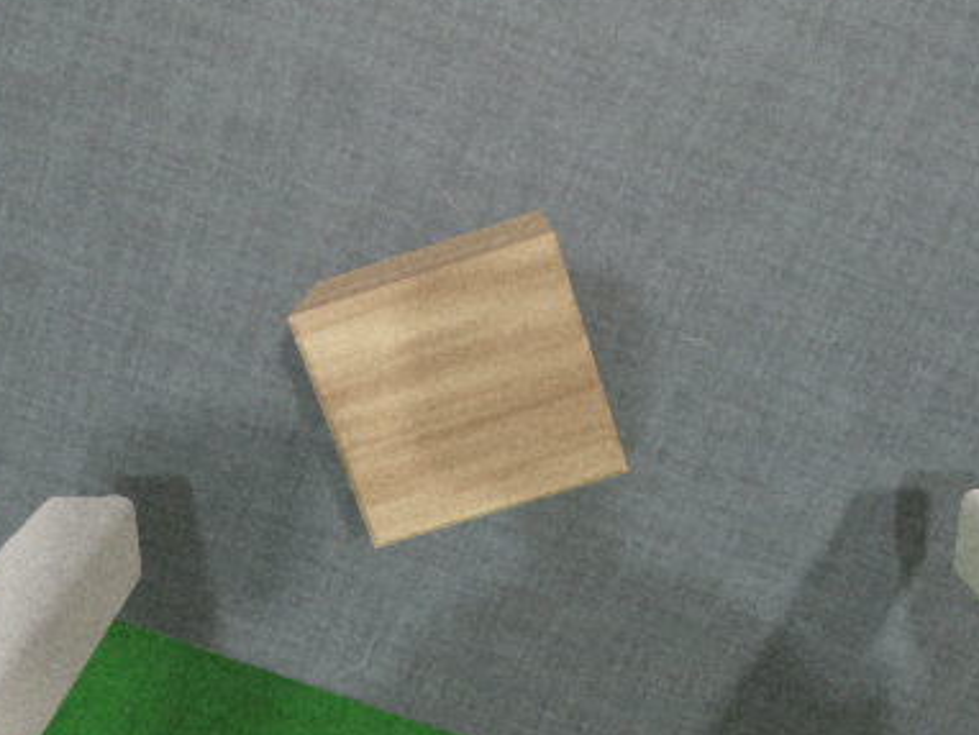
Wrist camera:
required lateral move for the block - Left
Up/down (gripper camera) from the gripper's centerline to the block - Up
